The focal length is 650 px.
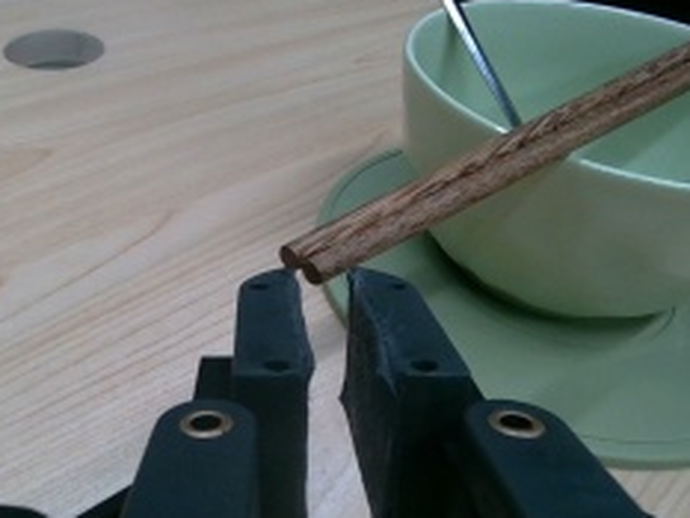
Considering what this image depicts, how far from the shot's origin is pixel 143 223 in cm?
22.2

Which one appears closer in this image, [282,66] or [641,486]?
[641,486]

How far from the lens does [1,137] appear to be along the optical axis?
25.0cm

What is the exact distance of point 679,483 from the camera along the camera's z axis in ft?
0.58

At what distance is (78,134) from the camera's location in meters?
0.26

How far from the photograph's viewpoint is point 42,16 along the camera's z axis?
34.6 centimetres

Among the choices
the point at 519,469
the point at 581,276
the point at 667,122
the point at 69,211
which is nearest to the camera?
the point at 519,469

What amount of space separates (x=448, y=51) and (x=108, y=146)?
0.449ft

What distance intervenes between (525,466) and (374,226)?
51 mm

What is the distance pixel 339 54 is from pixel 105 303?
0.22 meters

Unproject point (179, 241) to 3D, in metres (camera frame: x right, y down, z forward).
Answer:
(-0.058, -0.006, 0.218)

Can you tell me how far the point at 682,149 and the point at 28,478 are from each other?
0.760ft

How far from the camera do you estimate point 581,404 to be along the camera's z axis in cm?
18.6

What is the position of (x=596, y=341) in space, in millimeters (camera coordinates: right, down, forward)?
(75, 26, 206)

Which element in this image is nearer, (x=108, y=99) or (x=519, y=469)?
(x=519, y=469)

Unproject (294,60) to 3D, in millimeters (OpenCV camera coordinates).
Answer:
(-28, -105, 344)

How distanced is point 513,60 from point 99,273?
0.17 meters

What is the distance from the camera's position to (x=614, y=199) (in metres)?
0.15

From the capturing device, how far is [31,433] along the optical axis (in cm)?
15.2

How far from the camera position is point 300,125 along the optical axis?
29.2 centimetres

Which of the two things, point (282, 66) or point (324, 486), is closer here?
point (324, 486)

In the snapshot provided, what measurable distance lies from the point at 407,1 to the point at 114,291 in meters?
0.32

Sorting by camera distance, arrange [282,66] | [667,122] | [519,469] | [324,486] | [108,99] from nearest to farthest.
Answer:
1. [519,469]
2. [324,486]
3. [667,122]
4. [108,99]
5. [282,66]
